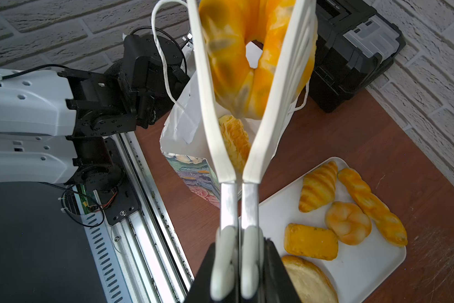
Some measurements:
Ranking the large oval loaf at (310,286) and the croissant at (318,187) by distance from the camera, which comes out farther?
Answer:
croissant
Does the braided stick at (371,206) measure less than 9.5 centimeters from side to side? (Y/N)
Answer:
Y
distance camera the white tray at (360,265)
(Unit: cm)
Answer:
42.7
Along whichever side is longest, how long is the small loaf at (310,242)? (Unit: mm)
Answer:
114
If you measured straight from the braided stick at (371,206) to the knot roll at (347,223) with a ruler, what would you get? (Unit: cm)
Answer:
7.5
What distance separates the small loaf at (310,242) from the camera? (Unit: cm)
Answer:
39.3
